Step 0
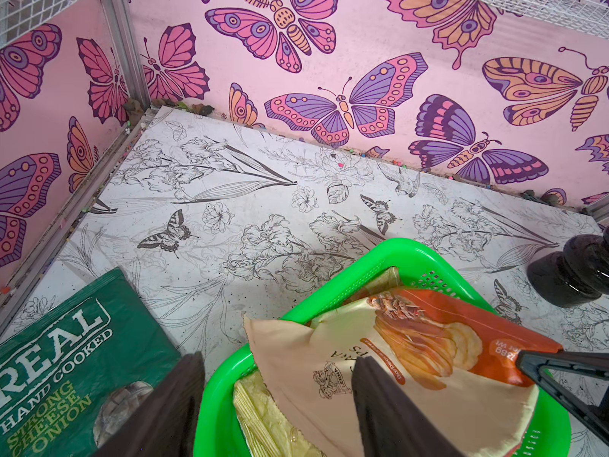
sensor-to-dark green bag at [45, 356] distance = 27.4 centimeters
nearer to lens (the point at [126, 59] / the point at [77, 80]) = the point at [77, 80]
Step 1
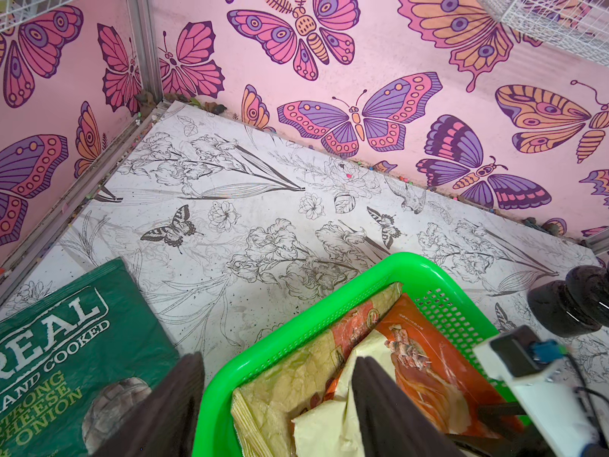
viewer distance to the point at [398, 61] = 48.4 centimeters
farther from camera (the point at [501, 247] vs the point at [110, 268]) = the point at [501, 247]
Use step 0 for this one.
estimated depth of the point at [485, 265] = 53.9 centimeters
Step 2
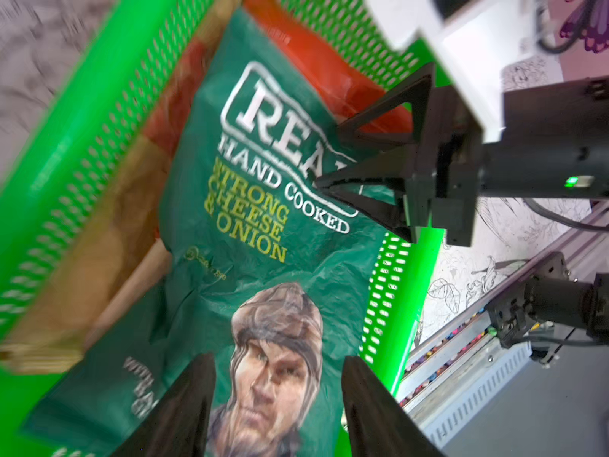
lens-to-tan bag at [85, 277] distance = 15.1 centimeters
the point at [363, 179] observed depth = 16.0 centimeters
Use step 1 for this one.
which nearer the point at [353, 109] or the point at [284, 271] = the point at [284, 271]
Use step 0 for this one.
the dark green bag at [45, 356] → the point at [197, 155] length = 37.3 centimeters
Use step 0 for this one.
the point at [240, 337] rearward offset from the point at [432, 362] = 10.5 centimeters
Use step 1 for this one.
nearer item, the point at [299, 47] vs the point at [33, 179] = the point at [33, 179]
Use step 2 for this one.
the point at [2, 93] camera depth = 17.2 centimeters
